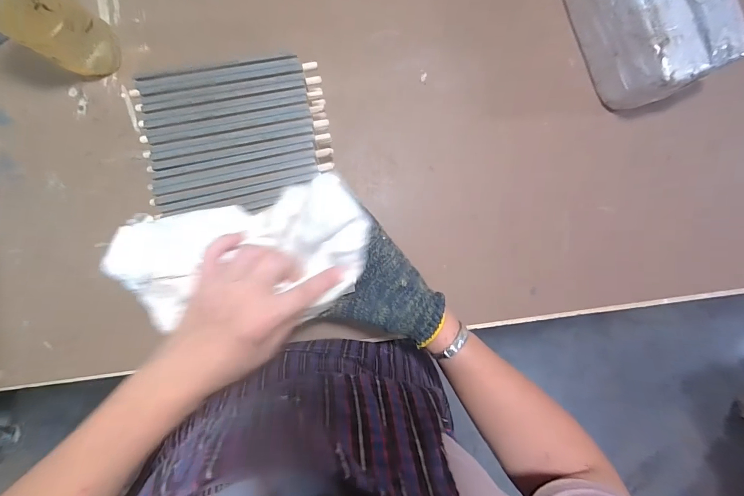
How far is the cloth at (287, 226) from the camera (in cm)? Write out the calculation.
Endpoints: (108, 276), (365, 211)
Actual size ≈ 23.7 cm
Size in pixels = sqrt((365 - 108)^2 + (276 - 211)^2) = 265 px
Focal length ≈ 350 px
Depth = focal length * actual size / size in pixels = 350 * 23.7 / 265 = 31.3 cm
